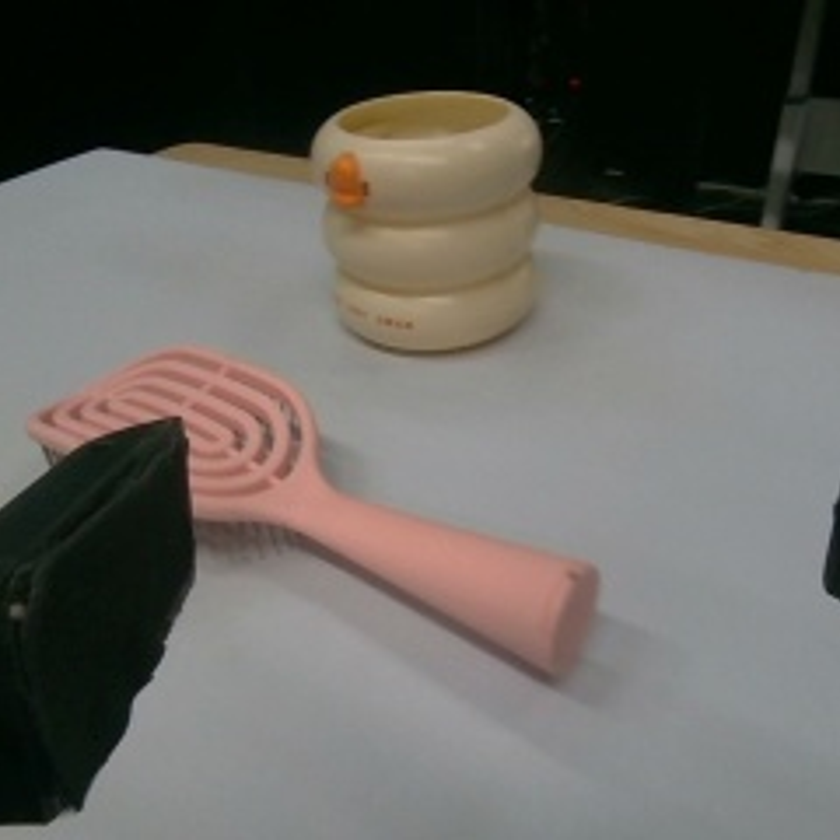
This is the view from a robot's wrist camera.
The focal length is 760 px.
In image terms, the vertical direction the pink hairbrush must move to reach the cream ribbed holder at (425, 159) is up.
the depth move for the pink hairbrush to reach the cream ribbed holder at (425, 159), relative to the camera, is farther
